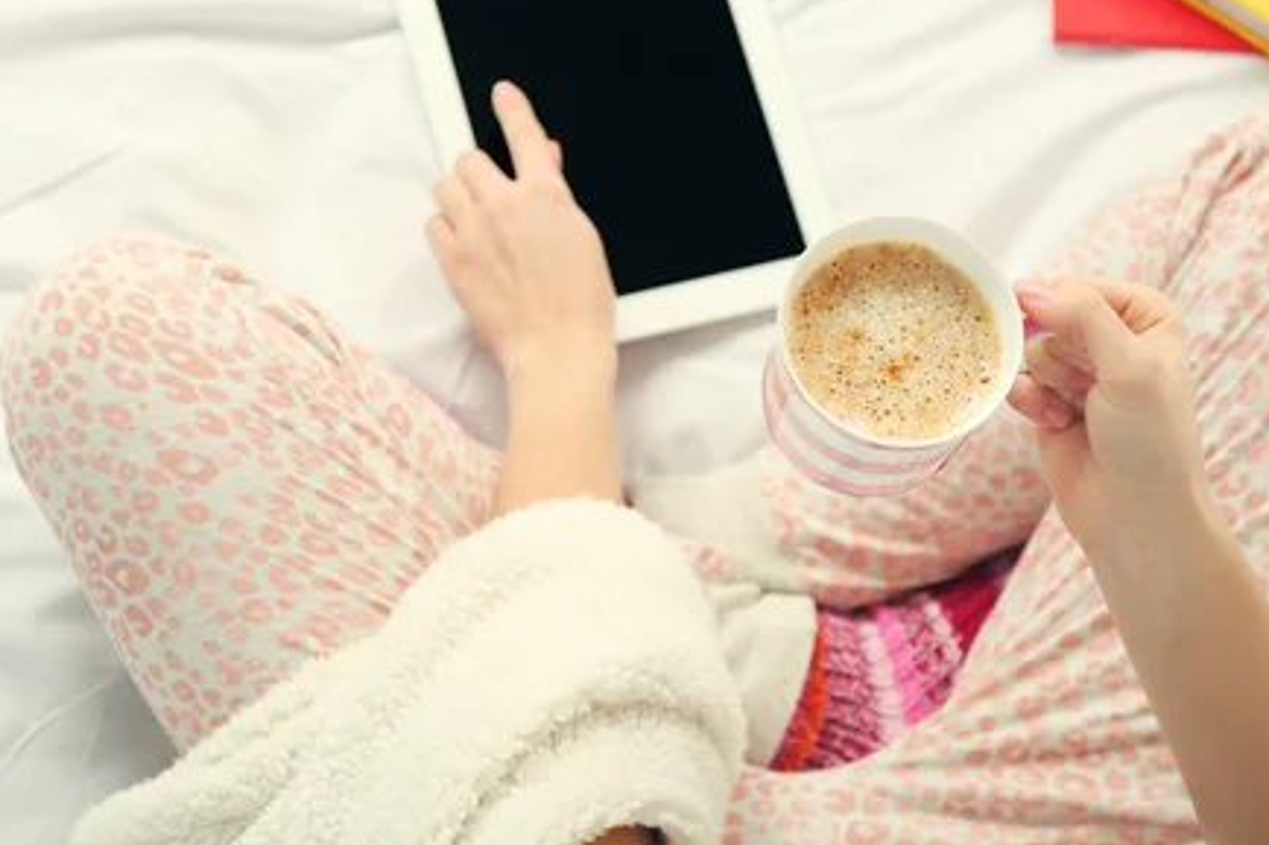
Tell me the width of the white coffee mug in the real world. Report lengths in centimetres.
9.4

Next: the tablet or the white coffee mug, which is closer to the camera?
white coffee mug

